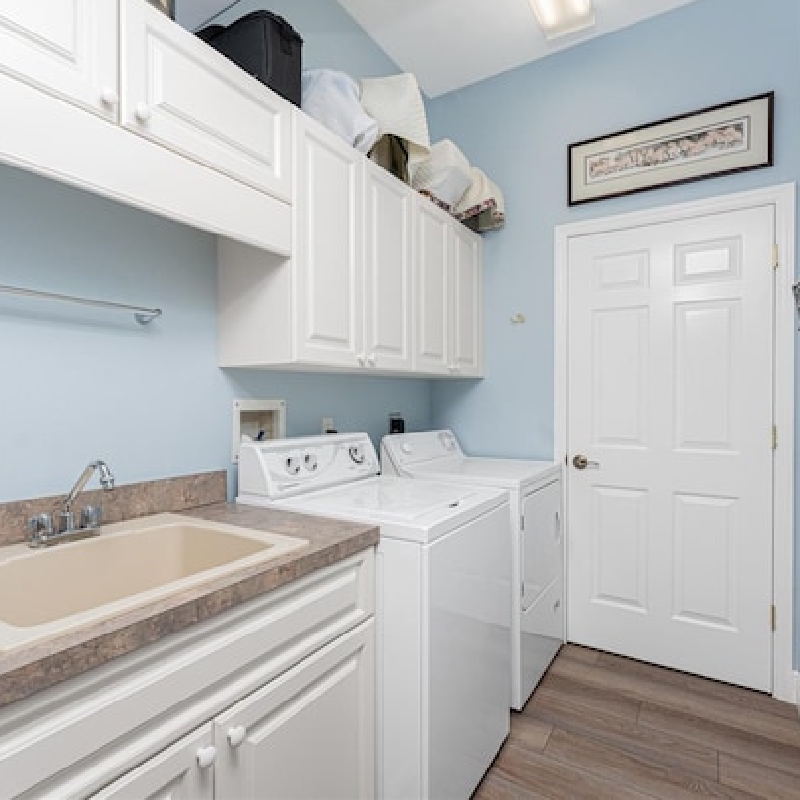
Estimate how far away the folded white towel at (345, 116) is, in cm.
190.9
